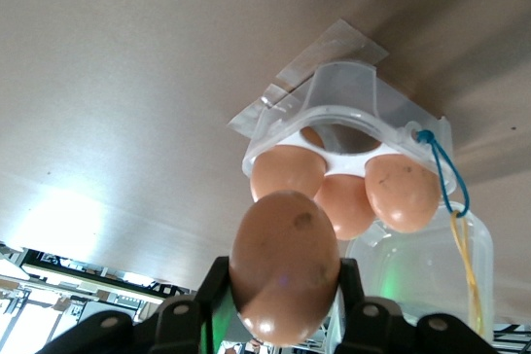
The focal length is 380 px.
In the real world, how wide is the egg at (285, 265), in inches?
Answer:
1.6 in
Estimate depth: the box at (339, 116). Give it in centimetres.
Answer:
17.0 cm
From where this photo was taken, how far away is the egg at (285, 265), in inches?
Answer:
5.2 in
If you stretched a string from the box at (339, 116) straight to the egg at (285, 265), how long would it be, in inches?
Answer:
2.8 in
